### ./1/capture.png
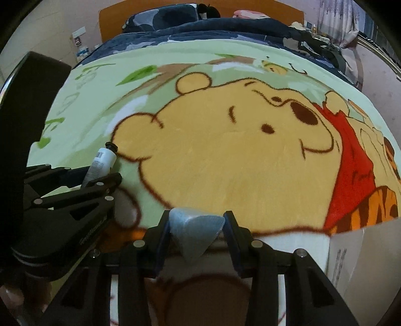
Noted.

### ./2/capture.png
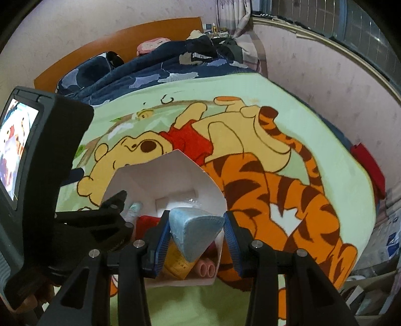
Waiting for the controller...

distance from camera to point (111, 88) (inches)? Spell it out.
thirty-two inches

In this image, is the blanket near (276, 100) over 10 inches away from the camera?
yes

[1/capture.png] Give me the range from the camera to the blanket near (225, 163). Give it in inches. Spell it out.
six inches

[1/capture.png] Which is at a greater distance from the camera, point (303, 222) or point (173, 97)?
point (173, 97)

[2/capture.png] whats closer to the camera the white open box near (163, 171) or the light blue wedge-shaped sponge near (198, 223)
the light blue wedge-shaped sponge

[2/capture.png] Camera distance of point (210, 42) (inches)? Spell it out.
forty-three inches

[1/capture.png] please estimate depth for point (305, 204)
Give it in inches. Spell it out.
five inches

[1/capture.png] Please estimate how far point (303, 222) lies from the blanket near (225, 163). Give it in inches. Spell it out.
four inches

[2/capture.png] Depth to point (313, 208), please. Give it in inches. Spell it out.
fourteen inches

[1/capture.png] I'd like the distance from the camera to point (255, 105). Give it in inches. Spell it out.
eight inches

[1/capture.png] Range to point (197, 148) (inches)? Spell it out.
seven inches

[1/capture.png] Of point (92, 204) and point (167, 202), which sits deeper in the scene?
point (167, 202)

